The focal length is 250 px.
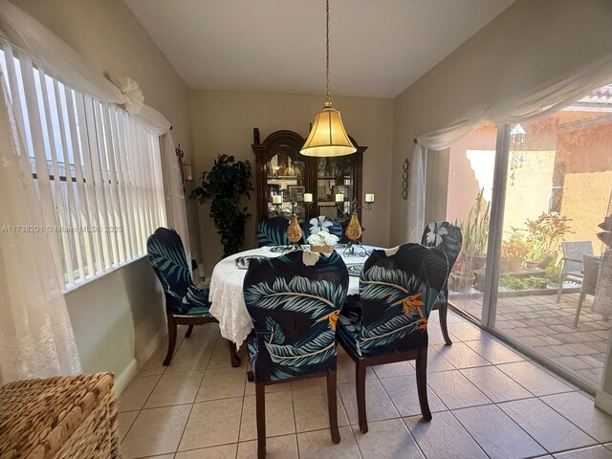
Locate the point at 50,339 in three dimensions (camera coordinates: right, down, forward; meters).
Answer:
(-1.01, 0.44, 1.01)

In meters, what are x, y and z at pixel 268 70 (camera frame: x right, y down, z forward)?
(-0.42, -1.76, 2.81)

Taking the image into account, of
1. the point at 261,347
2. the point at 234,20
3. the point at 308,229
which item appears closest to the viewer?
the point at 261,347

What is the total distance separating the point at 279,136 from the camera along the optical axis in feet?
10.3

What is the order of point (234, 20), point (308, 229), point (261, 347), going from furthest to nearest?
point (308, 229) > point (234, 20) > point (261, 347)

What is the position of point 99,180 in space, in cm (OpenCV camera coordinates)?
(-123, -29, 151)

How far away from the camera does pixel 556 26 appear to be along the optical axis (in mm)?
1614

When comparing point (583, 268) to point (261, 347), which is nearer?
point (261, 347)

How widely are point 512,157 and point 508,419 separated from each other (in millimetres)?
1852

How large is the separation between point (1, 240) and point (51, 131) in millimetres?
587

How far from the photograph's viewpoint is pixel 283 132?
314 cm

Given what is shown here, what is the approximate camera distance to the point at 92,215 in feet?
4.74

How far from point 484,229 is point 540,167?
2.10 feet

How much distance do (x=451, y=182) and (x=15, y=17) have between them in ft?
10.5

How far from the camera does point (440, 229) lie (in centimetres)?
208

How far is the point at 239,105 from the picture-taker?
3.35 meters

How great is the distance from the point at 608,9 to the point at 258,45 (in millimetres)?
2360

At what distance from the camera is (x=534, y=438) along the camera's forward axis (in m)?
1.28

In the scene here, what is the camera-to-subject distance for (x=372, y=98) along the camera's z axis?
3602 mm

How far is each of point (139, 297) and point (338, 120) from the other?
193cm

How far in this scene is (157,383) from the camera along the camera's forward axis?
1688 millimetres

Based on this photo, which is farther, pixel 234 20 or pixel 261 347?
pixel 234 20

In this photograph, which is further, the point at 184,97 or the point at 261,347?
the point at 184,97
